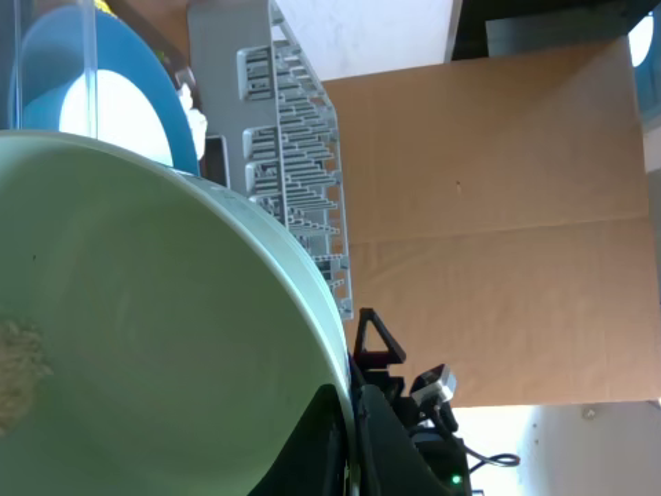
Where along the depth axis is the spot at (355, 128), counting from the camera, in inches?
About 41.0 in.
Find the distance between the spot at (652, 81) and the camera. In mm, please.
About 2258 mm.
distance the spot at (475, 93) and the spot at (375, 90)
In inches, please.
About 9.0 in.
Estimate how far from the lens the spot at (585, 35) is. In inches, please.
About 38.2 in.
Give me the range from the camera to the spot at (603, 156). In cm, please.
About 95.7 cm.
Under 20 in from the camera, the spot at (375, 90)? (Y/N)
N.
